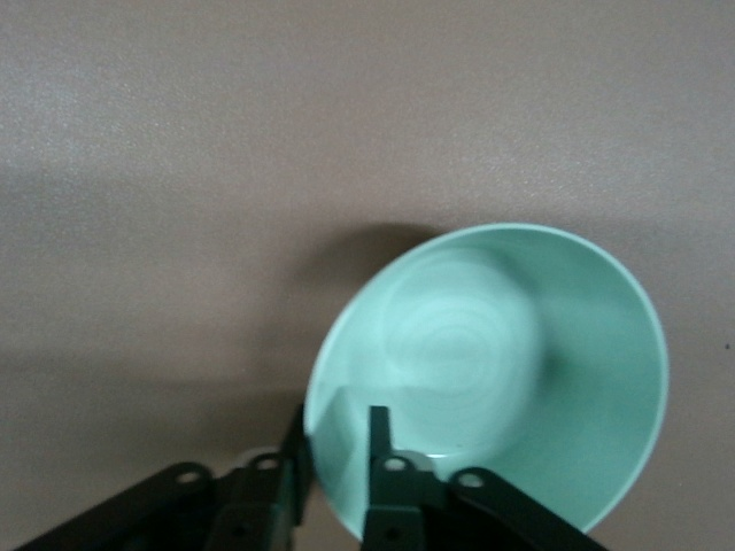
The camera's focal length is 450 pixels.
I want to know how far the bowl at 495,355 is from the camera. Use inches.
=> 7.1 in
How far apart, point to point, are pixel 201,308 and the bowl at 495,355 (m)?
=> 0.116 m
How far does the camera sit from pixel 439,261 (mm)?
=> 167 mm
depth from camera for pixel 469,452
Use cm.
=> 18.3 cm
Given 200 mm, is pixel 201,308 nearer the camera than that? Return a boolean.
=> True
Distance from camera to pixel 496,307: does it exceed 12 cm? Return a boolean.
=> True
